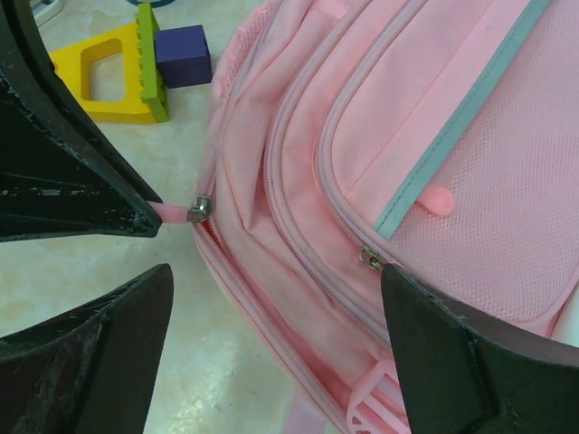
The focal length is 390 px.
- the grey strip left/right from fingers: 0.067 m to the right
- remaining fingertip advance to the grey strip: 0.055 m
